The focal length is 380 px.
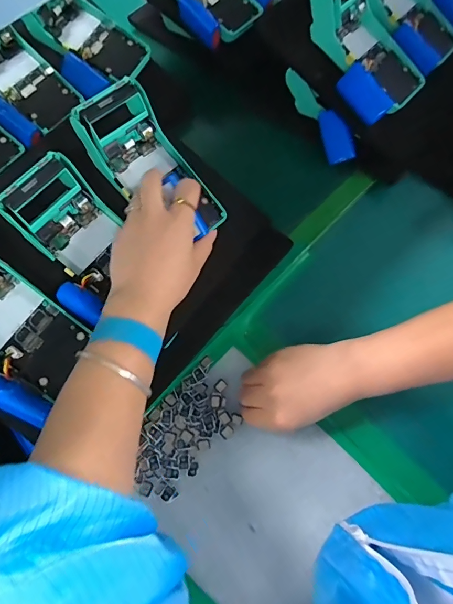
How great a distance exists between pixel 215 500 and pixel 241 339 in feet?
0.575

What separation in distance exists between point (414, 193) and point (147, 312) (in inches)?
16.11

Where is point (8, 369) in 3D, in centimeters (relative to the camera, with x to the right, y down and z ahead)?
(-19.9, 6.2, 35.0)

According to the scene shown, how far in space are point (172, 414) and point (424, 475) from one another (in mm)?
272

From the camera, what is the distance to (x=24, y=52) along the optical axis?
1.644 ft

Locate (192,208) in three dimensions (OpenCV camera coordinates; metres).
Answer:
(-0.030, -0.083, 0.340)

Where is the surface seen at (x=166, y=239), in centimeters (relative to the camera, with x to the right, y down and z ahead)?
(-5.3, -5.5, 33.8)

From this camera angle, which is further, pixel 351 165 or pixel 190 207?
pixel 351 165

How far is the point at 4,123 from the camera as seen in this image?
46.8 cm

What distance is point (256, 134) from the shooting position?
623mm

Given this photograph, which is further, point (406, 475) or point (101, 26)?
point (101, 26)

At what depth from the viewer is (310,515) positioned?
1.269 ft

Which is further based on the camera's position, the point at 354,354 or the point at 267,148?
the point at 267,148

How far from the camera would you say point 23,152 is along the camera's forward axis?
47.2 cm

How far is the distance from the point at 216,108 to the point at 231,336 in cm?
39.8

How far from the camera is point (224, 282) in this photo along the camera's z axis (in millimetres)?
493

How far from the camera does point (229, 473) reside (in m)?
0.402

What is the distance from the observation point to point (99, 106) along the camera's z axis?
36.5 centimetres

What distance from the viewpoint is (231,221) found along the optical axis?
1.541 ft

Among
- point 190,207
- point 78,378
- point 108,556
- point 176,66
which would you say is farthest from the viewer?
point 176,66

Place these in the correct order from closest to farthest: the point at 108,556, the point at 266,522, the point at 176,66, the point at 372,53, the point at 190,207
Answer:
the point at 108,556 < the point at 190,207 < the point at 266,522 < the point at 372,53 < the point at 176,66

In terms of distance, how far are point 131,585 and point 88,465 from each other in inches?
2.68

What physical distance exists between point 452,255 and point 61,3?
620mm
